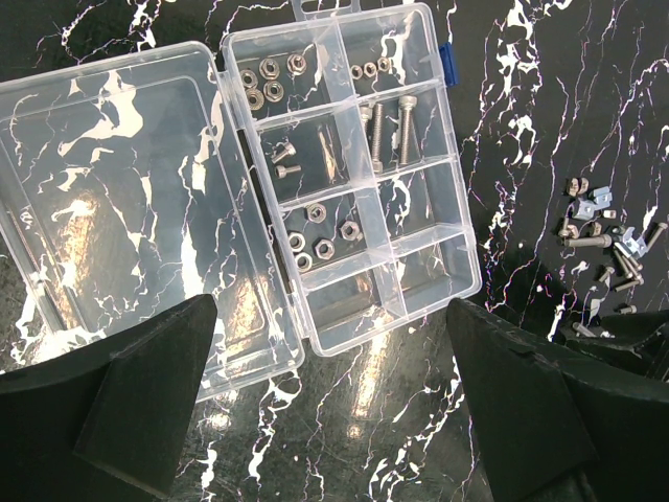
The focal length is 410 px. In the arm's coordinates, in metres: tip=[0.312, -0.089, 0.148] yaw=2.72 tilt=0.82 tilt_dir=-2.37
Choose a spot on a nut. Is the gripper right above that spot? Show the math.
Nut: pixel (324, 248)
Where the gripper would land: (258, 259)
Error right in the image ≈ 0.046 m
Error up in the image ≈ 0.007 m
Image right, in the arm's axes = (cos(yaw), sin(yaw)) = (cos(2.72), sin(2.72)) = (-0.912, 0.409)
Image up, in the arm's axes = (-sin(yaw), cos(yaw)) = (-0.409, -0.912)
Move = error right · image right + error up · image up = 0.046 · (-0.912, 0.409) + 0.007 · (-0.409, -0.912) = (-0.045, 0.012) m
Target = tip + move = (0.312, -0.089) + (-0.045, 0.012) = (0.267, -0.077) m
Distance to move = √((-0.045)² + 0.012²) = 0.047 m
Lined up (within 0.02 m)? 0.047 ≥ 0.02, so no
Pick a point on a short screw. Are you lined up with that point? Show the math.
Short screw: pixel (289, 151)
Where the gripper would land: (258, 259)
Error right in the image ≈ 0.020 m
Error up in the image ≈ 0.073 m
Image right, in the arm's axes = (cos(yaw), sin(yaw)) = (cos(2.72), sin(2.72)) = (-0.912, 0.409)
Image up, in the arm's axes = (-sin(yaw), cos(yaw)) = (-0.409, -0.912)
Move = error right · image right + error up · image up = 0.020 · (-0.912, 0.409) + 0.073 · (-0.409, -0.912) = (-0.048, -0.058) m
Target = tip + move = (0.312, -0.089) + (-0.048, -0.058) = (0.264, -0.147) m
Distance to move = √((-0.048)² + (-0.058)²) = 0.075 m
Lined up (within 0.02 m)? 0.075 ≥ 0.02, so no
